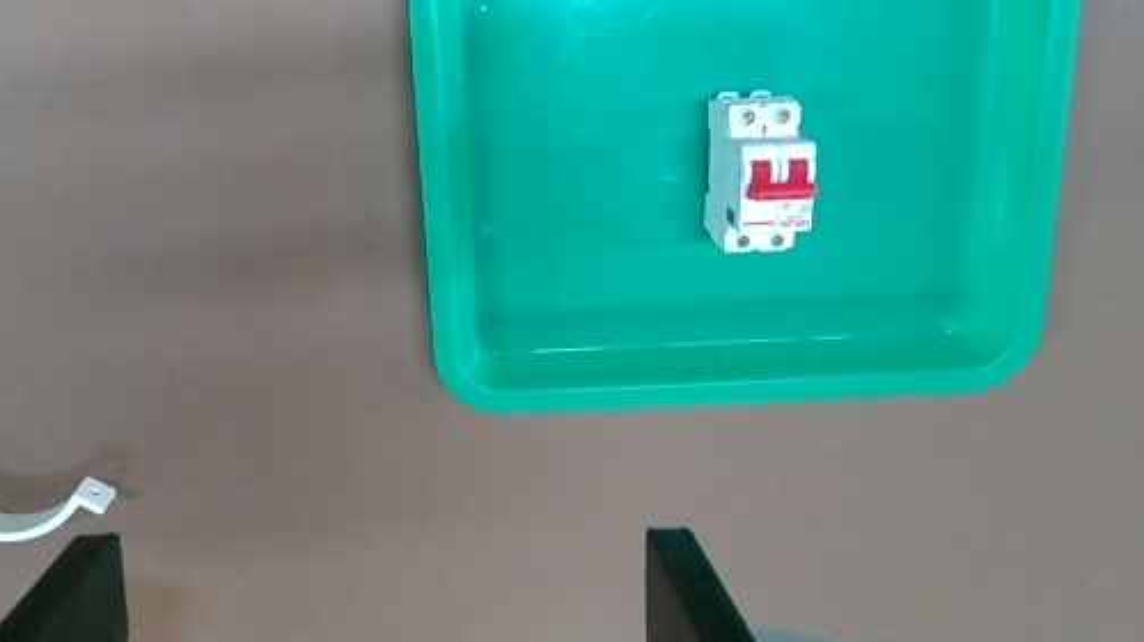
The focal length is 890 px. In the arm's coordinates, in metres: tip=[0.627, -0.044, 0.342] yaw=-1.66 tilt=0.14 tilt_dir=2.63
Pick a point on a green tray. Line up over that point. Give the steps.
Green tray: pixel (578, 47)
Going straight down, the gripper lands at: (452, 186)
Gap right in the image ≈ 0.068 m
Gap up in the image ≈ 0.074 m
Image right, in the arm's axes = (cos(yaw), sin(yaw)) = (cos(-1.66), sin(-1.66)) = (-0.089, -0.996)
Image up, in the arm's axes = (-sin(yaw), cos(yaw)) = (0.996, -0.089)
Move = gap right * image right + gap up * image up = 0.068 * (-0.089, -0.996) + 0.074 * (0.996, -0.089) = (0.068, -0.074) m
New position = tip + move = (0.627, -0.044) + (0.068, -0.074) = (0.695, -0.118) m
Length of the move = sqrt(0.068^2 + (-0.074)^2) = 0.100 m
Lined up to begin with (within 0.02 m)? 0.100 >= 0.02, so no
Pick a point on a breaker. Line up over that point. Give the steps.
Breaker: pixel (762, 161)
Going straight down, the gripper lands at: (452, 186)
Gap right in the image ≈ 0.150 m
Gap up in the image ≈ 0.023 m
Image right, in the arm's axes = (cos(yaw), sin(yaw)) = (cos(-1.66), sin(-1.66)) = (-0.089, -0.996)
Image up, in the arm's axes = (-sin(yaw), cos(yaw)) = (0.996, -0.089)
Move = gap right * image right + gap up * image up = 0.150 * (-0.089, -0.996) + 0.023 * (0.996, -0.089) = (0.010, -0.151) m
New position = tip + move = (0.627, -0.044) + (0.010, -0.151) = (0.637, -0.195) m
Length of the move = sqrt(0.010^2 + (-0.151)^2) = 0.151 m
Lined up to begin with (within 0.02 m)? 0.151 >= 0.02, so no
